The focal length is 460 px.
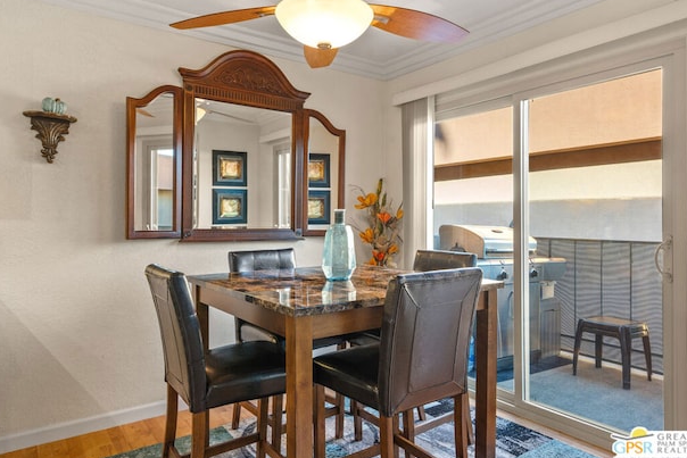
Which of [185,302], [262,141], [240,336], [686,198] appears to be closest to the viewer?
[185,302]

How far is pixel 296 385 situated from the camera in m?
1.51

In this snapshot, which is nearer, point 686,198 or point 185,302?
point 185,302

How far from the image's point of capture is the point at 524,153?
2869mm

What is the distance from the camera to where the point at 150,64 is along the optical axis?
282cm

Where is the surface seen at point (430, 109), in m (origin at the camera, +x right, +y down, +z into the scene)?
(0.65, -0.90, 3.46)

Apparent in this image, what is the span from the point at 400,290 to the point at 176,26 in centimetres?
146

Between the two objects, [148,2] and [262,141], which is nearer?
[148,2]

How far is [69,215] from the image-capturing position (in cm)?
259

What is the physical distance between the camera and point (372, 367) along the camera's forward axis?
1.76 m

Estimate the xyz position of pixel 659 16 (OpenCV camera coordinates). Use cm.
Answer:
(147, -99, 213)

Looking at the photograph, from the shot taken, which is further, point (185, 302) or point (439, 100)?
point (439, 100)

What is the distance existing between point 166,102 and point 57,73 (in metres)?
0.57

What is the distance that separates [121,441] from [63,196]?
54.0 inches

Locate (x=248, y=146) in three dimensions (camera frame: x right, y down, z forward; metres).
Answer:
(-0.64, -0.56, 3.15)

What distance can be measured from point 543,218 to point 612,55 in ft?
3.12

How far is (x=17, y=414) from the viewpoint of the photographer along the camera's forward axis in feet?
8.08

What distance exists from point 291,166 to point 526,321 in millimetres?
1872

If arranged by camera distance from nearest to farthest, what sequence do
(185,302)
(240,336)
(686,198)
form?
(185,302) → (686,198) → (240,336)

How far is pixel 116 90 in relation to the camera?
2.71 m

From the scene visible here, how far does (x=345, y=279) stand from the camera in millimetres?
2128

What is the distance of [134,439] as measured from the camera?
2.56m

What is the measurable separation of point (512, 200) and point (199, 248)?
2.03 meters
